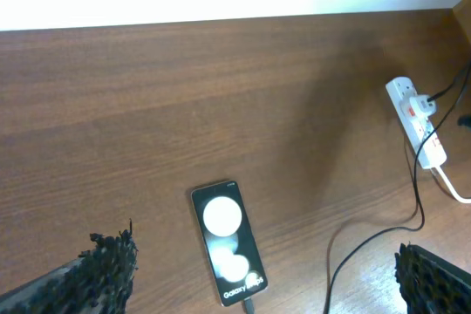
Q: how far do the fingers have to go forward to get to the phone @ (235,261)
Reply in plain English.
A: 224 mm in the pointing direction.
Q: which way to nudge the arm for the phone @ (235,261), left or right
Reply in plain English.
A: Left, no doubt.
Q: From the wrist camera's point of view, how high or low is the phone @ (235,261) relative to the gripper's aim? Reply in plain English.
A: A correction of 236 mm down.
